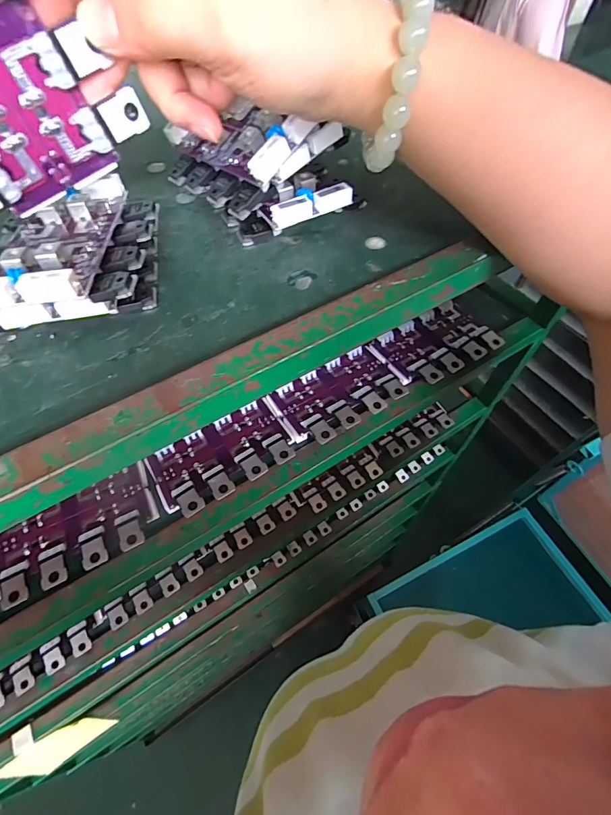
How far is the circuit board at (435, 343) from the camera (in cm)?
35.6
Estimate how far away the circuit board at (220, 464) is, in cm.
29.9
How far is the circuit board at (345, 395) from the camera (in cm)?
32.8
